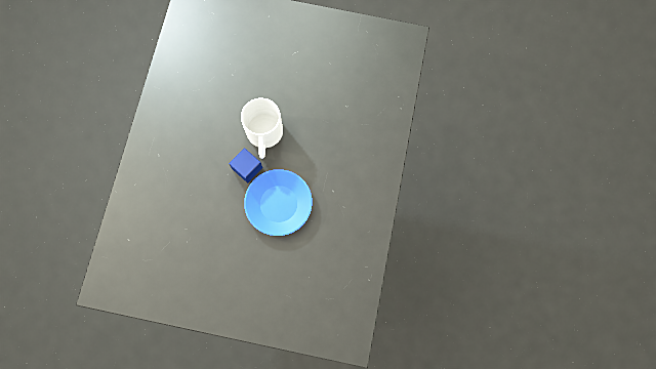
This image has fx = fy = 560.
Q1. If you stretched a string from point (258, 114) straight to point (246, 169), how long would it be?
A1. about 145mm

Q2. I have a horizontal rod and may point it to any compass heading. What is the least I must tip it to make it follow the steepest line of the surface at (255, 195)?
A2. about 32 degrees

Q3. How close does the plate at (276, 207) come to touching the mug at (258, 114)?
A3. about 30mm

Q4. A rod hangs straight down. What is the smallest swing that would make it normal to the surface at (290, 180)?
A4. about 32 degrees

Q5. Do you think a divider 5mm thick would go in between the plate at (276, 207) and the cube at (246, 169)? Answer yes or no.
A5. yes

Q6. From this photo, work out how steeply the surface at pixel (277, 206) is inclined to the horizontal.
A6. about 0 degrees

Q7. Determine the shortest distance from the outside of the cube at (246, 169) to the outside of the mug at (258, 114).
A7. about 7mm

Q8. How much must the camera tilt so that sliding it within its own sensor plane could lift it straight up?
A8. about 76 degrees

